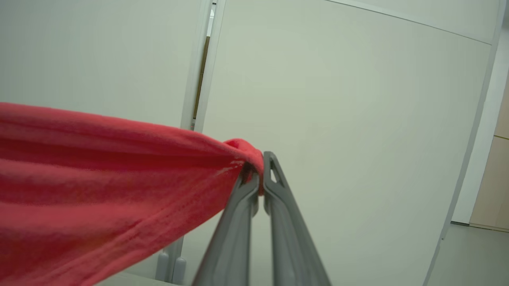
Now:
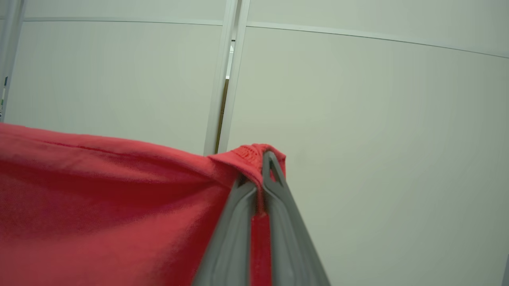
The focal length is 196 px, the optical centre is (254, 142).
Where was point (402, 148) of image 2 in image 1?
[369, 112]
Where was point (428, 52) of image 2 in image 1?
[401, 23]
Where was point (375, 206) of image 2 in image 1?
[341, 164]
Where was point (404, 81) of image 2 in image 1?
[376, 50]
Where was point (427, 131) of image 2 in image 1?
[392, 98]
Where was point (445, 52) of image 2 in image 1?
[416, 24]
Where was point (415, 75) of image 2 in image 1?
[387, 44]
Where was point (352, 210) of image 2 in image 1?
[322, 167]
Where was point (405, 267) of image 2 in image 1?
[363, 216]
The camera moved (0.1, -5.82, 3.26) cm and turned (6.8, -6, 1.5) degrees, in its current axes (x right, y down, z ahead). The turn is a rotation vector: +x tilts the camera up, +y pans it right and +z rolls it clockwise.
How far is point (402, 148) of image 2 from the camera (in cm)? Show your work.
In image 1: (369, 112)
Lens distortion: small
Without the rotation = (369, 112) rotated by (-6.8, 6, -1.5) degrees = (396, 131)
Disparity in y = 131 − 148 = -17 px
Pixels from centre = 131 − 142 = -11 px
Depth = (focal length × move down − pixels from centre × move ahead) / disparity = (196 × (-5.82) − (-11) × 3.26) / (-17) = (-1140.72 − (-35.86)) / (-17) = -1104.86 / (-17) = 65.0 cm
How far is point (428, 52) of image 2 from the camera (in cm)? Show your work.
In image 1: (401, 23)
Lens distortion: too large to triangulate
Depth ≈ 65.3 cm
